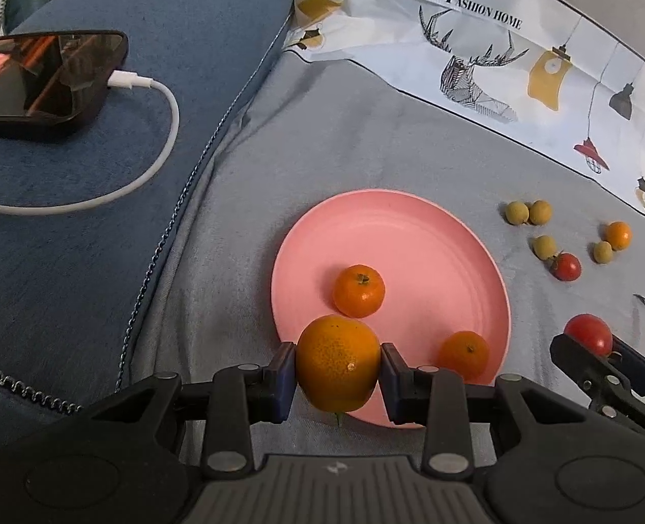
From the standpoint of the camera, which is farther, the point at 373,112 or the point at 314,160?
the point at 373,112

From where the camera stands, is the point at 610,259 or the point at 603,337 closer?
the point at 603,337

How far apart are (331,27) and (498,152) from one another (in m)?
0.293

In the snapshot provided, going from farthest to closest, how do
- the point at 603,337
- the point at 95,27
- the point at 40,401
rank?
the point at 95,27
the point at 603,337
the point at 40,401

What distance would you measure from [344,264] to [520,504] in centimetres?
26.2

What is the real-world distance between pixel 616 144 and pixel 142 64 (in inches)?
27.27

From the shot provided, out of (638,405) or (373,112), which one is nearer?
(638,405)

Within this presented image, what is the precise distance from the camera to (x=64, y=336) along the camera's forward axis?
0.150 m

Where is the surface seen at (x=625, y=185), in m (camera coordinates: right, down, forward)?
(0.492, -0.126, 0.461)

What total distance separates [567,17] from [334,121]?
431 millimetres

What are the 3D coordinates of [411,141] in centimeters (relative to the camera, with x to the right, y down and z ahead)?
(9.8, -13.5, 39.8)

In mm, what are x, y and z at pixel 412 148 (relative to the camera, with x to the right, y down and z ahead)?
(97, -124, 393)

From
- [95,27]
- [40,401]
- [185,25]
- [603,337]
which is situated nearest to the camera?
[40,401]

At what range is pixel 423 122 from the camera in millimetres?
417

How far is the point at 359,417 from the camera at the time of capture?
0.789ft

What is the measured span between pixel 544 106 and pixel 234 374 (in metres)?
0.605

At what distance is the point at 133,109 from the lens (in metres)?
0.179

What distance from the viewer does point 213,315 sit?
0.842ft

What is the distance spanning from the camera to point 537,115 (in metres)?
0.476

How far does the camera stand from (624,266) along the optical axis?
38.4cm

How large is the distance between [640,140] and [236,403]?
774mm

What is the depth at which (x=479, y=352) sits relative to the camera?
0.860 ft

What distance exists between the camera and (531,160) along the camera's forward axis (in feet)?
1.415
